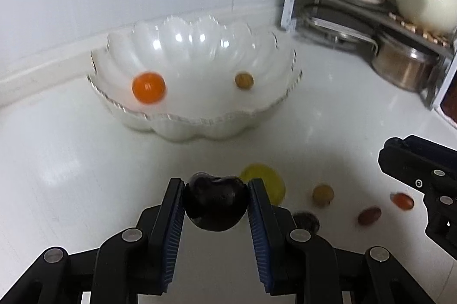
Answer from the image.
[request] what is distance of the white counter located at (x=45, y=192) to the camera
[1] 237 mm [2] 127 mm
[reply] 1
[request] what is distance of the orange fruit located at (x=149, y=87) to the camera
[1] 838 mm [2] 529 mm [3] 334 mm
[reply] 3
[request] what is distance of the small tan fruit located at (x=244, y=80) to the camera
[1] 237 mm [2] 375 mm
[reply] 2
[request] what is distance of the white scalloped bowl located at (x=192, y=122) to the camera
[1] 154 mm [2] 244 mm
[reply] 2
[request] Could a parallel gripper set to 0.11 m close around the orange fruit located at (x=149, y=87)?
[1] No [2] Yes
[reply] 2
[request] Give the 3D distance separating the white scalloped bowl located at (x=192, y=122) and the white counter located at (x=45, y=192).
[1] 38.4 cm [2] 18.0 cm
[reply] 2
